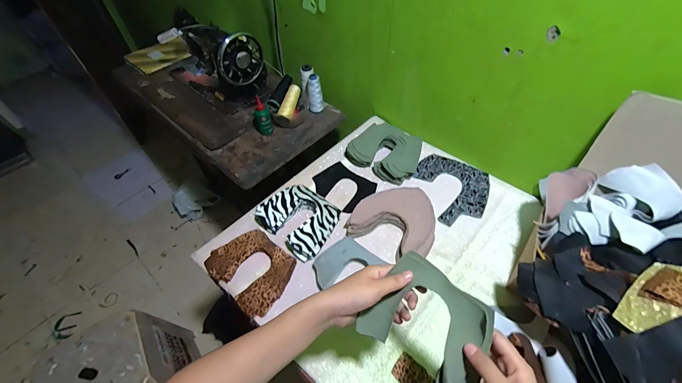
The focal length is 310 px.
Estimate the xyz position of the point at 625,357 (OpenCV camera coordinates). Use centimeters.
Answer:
(34.9, 20.4, 38.1)

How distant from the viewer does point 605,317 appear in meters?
0.422

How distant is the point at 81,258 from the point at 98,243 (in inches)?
3.54

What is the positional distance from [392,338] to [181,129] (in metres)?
0.866

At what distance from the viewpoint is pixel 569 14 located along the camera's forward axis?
0.485m

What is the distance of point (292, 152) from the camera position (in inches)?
34.30

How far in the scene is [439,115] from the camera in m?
0.771

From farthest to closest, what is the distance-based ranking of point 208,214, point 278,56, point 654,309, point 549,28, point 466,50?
point 208,214
point 278,56
point 466,50
point 549,28
point 654,309

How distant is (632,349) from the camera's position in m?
0.385

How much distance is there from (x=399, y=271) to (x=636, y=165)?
17.62 inches

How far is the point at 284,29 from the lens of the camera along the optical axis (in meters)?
0.956

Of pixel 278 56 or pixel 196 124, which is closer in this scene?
pixel 196 124

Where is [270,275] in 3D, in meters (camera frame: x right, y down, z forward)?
(-0.139, 0.167, 0.616)

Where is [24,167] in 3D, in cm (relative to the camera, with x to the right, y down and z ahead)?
(-193.9, -14.7, 190.8)

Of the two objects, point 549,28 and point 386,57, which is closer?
point 549,28

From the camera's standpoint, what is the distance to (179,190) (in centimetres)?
149.4

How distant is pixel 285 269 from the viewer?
62.7 cm

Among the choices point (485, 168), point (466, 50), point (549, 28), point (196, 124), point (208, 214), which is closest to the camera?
point (549, 28)

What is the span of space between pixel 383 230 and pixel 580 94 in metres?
0.432

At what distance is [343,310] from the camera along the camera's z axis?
0.365 meters

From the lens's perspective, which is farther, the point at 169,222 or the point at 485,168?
the point at 169,222

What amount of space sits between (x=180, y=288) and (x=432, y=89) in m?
1.313

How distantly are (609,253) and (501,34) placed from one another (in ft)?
1.346
